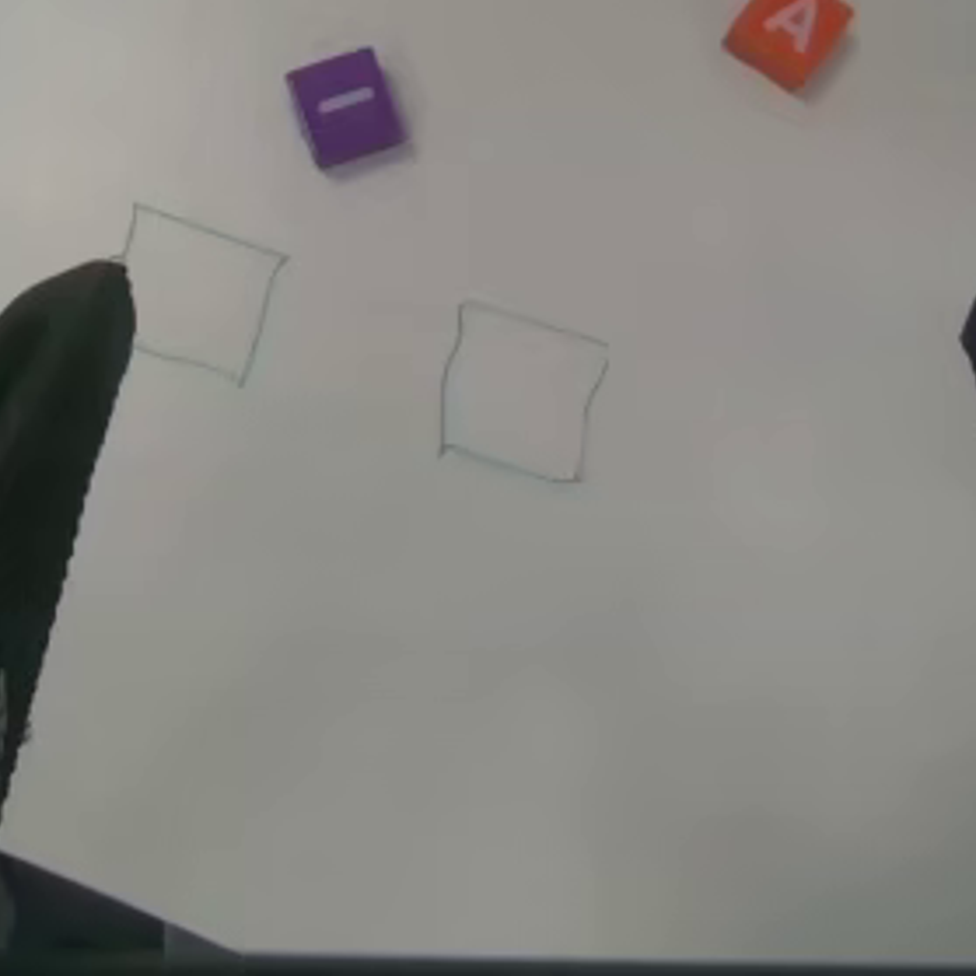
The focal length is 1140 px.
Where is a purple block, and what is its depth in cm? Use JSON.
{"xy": [348, 117], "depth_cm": 36.0}
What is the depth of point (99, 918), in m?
0.347
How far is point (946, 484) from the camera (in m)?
0.368
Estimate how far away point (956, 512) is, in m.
0.367
